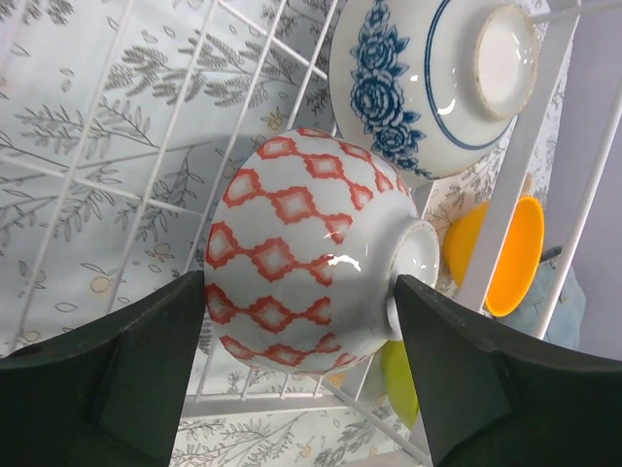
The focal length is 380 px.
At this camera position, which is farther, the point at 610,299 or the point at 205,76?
the point at 610,299

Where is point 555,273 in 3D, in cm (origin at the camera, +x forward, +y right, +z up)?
(17.3, 11.6, -1.7)

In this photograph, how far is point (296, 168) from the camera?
0.14 meters

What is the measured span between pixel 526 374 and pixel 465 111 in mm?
136

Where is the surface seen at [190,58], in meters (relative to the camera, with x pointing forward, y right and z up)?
(0.190, -0.056, 0.089)

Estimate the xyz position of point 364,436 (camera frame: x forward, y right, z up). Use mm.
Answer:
(357, 58, -188)

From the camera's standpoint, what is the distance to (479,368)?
0.08m

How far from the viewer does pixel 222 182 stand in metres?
0.21

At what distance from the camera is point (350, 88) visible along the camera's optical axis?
0.575ft

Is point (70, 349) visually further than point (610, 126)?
No

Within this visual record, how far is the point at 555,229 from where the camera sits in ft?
1.74

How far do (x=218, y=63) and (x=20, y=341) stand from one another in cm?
16.4

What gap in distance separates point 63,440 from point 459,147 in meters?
0.18

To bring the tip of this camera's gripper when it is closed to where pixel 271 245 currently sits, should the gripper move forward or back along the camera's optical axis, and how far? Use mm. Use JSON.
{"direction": "back", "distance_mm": 23}

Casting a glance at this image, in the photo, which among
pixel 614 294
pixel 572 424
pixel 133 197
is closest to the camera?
pixel 572 424

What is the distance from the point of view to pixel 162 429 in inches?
4.17

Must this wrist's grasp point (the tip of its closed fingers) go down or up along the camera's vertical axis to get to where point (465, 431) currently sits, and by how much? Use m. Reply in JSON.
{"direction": "down", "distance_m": 0.026}

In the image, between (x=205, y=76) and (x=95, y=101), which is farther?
(x=205, y=76)

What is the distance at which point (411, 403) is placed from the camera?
0.29 m

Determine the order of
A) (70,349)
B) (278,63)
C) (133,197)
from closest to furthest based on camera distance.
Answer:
1. (70,349)
2. (133,197)
3. (278,63)

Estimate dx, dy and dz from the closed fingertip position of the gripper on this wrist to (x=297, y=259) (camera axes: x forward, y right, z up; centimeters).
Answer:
(-2.4, 0.0, 1.1)

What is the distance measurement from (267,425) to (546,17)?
0.31 meters

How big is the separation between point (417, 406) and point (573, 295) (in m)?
0.32

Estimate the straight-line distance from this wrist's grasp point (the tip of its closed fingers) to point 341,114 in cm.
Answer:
8.6

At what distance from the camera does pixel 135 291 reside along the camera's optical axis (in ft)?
0.65

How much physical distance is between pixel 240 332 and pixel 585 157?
1.787 feet

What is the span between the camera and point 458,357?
0.293ft
